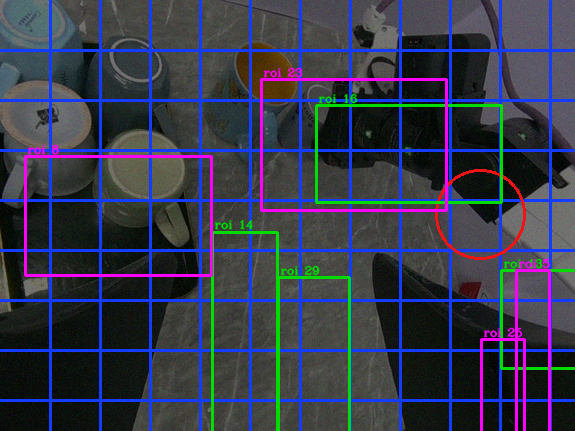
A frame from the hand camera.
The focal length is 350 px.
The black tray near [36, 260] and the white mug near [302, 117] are 34.8 cm apart.
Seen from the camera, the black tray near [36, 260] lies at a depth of 35.0 cm.
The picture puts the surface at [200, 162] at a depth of 47.0 cm.
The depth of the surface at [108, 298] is 9.5 cm.
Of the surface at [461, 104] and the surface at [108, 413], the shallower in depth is the surface at [108, 413].
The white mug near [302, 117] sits 47.2 cm from the camera.
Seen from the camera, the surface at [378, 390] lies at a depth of 53.2 cm.
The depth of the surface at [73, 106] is 31.3 cm.
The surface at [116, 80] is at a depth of 32.5 cm.
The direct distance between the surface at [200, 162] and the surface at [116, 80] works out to 16.1 cm.
